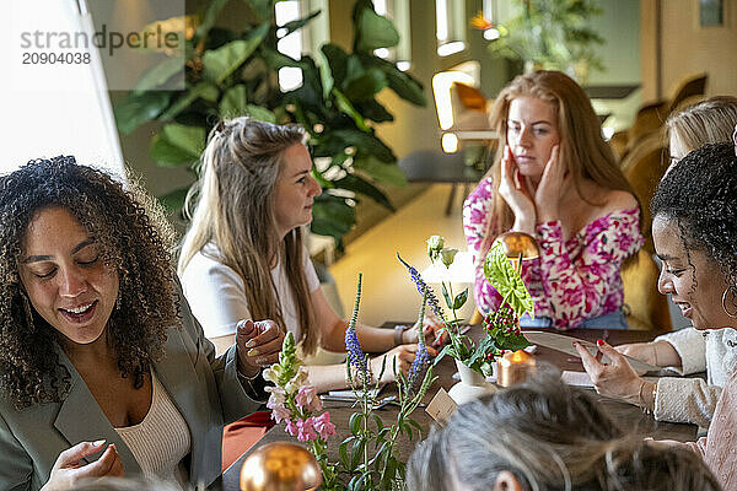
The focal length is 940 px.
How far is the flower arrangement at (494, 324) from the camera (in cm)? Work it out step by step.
Endpoints: (433, 236), (489, 375)
True size ~ 26.2 cm
Apparent size = sqrt((489 - 433)**2 + (375 - 236)**2) = 150 px
Distance = focal length * true size / apparent size = 940 * 26.2 / 150 = 164.2 cm
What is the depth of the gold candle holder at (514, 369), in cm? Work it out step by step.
Endpoints: (496, 367), (536, 367)
True size ~ 7.5 cm
Apparent size = 536 - 496 = 40 px
Distance = focal length * true size / apparent size = 940 * 7.5 / 40 = 176.2 cm
